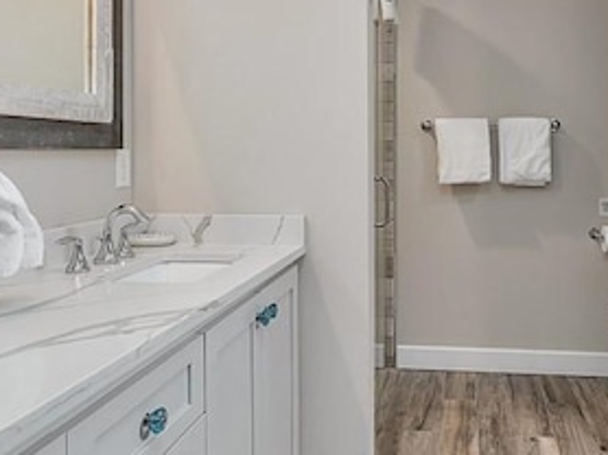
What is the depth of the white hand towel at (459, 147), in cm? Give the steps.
Edges: (462, 117), (462, 184)
Real size ~ 35.1 cm
Size in the image = 184 - 117 = 67 px
Focal length ~ 680 px
Distance from the camera = focal length * real size / size in the image = 680 * 35.1 / 67 = 356.2 cm
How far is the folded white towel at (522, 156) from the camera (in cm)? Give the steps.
Edges: (526, 117), (526, 187)
Real size ~ 36.1 cm
Size in the image = 187 - 117 = 70 px
Distance from the camera = focal length * real size / size in the image = 680 * 36.1 / 70 = 350.7 cm
